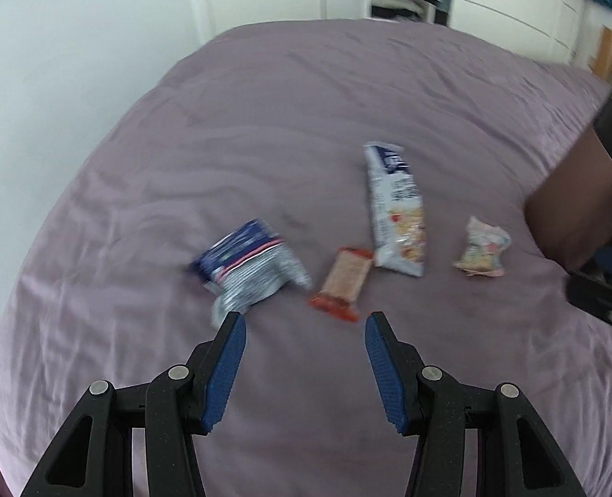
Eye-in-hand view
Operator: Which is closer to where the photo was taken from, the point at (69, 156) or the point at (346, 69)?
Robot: The point at (346, 69) is closer to the camera.
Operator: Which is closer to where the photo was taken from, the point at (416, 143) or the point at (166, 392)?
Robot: The point at (166, 392) is closer to the camera.
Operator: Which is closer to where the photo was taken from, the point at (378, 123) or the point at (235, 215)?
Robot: The point at (235, 215) is closer to the camera.
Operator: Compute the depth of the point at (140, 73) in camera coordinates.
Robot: 109.2 centimeters, roughly.
